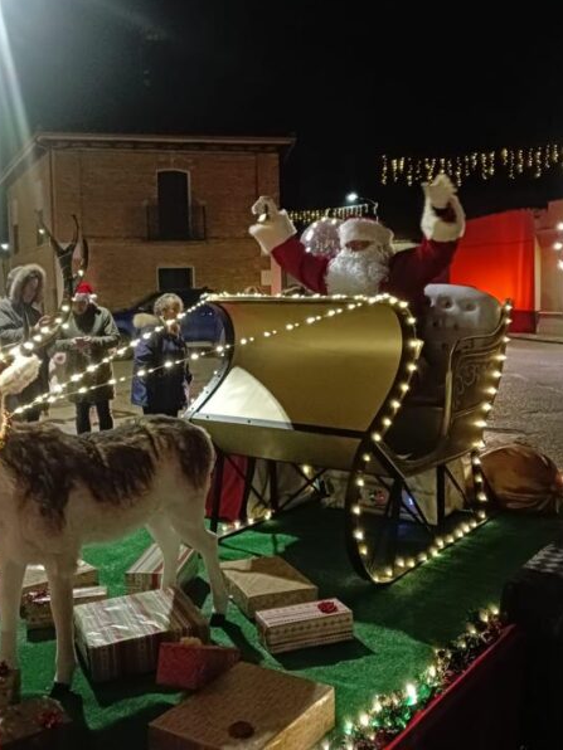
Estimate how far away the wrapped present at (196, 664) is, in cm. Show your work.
Endpoints: (157, 660), (237, 660)
Real size ~ 33.2 cm
Size in the image = 237 - 157 = 80 px
Focal length ~ 790 px
Distance from the camera = focal length * real size / size in the image = 790 * 33.2 / 80 = 327.9 cm
